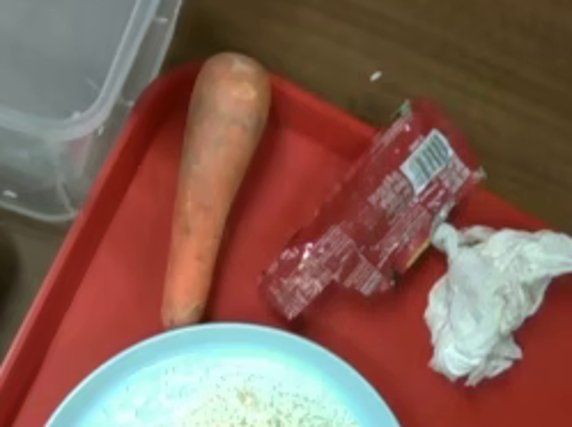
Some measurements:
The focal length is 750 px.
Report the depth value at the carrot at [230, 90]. ~33 cm
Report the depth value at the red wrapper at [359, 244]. ~35 cm
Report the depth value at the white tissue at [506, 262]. ~37 cm
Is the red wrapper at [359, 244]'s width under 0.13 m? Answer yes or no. yes
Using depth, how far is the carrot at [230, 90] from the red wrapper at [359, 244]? ~9 cm
